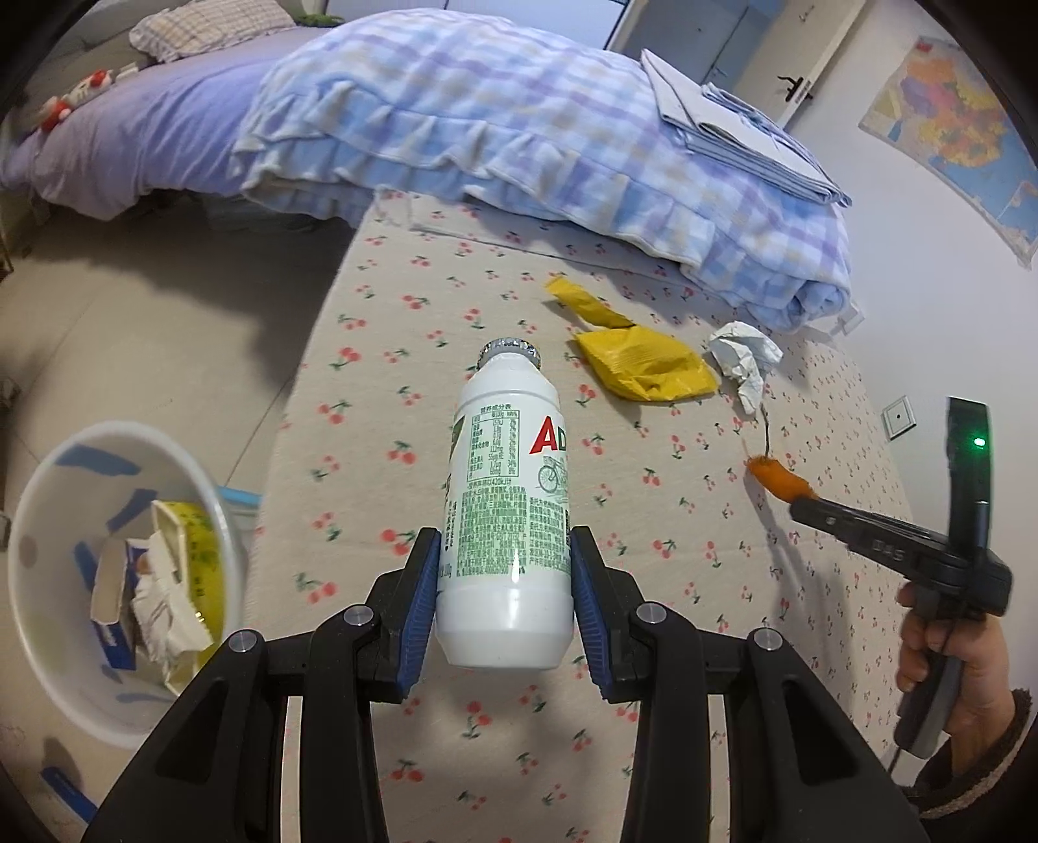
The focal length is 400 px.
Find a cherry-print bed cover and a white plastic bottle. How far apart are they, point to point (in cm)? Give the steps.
Cherry-print bed cover: at (676, 551), depth: about 22.6 cm
White plastic bottle: at (506, 506), depth: about 10.4 cm
Gap in the image plane: about 11.8 cm
Depth gap = 22.6 - 10.4 = 12.2 cm
Total distance = sqrt(gap in the image plane^2 + depth gap^2) = sqrt(11.8^2 + 12.2^2) = 17.0 cm
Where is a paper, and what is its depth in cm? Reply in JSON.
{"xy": [743, 357], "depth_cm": 30.8}
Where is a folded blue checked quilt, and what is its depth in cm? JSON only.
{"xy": [519, 130], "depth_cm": 27.1}
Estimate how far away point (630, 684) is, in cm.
6.1
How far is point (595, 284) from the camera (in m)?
0.332
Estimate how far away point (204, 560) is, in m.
0.167
